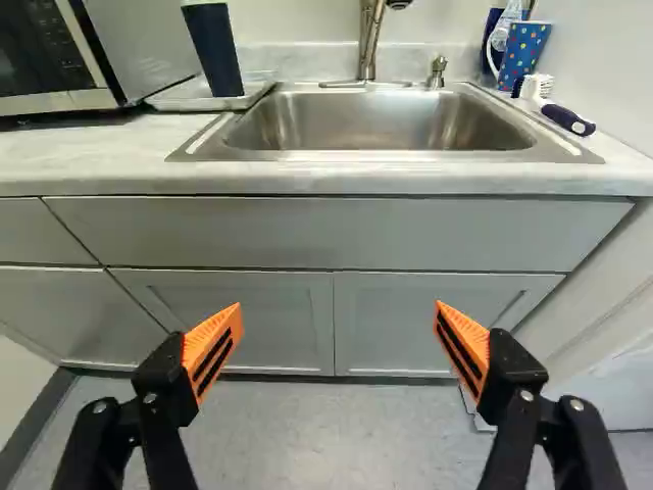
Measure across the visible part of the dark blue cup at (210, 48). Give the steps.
Real size ~ 7.4 cm
Edge pixels: (196, 51), (233, 44)
Size in pixels = sqrt((233 - 196)**2 + (51 - 44)**2) = 38 px
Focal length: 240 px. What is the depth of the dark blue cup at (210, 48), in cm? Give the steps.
Distance from the camera = focal length * real size / size in pixels = 240 * 7.4 / 38 = 46.7 cm
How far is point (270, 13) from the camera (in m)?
0.650
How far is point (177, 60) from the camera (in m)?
0.599
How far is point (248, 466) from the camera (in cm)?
71.8
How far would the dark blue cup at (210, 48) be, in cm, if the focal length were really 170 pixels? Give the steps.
Distance from the camera = focal length * real size / size in pixels = 170 * 7.4 / 38 = 33.1 cm
